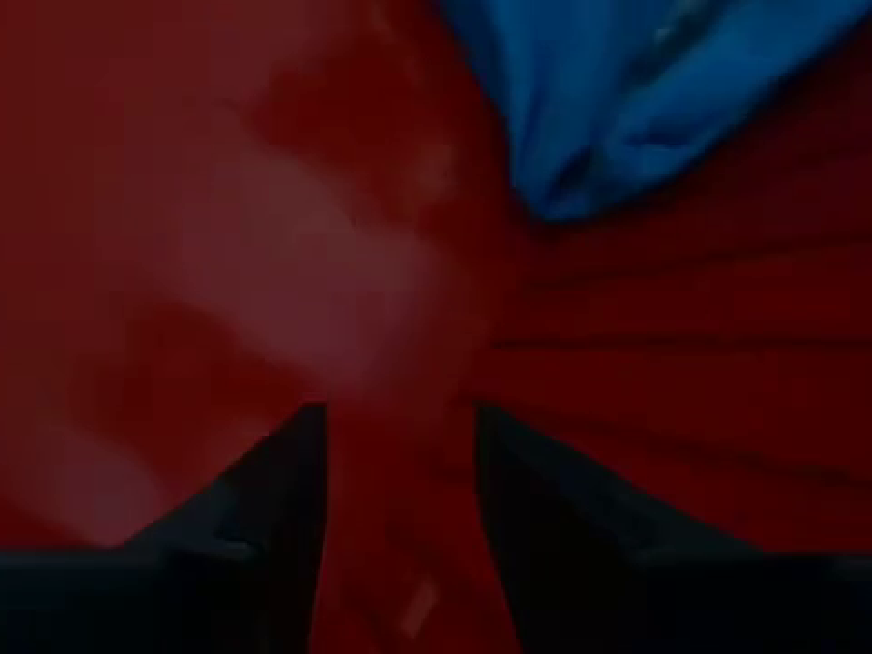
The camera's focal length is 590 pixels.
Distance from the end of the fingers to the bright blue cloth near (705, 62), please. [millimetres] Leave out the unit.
150
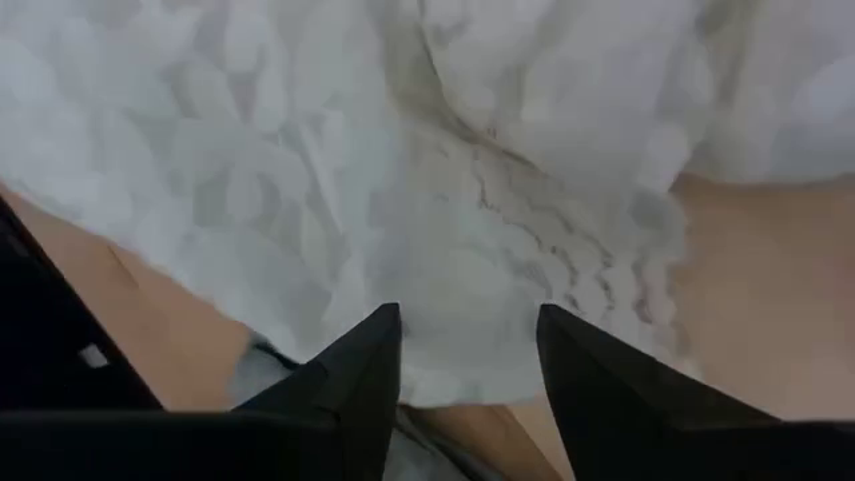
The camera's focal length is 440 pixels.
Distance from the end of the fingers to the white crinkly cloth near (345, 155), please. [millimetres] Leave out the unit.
77
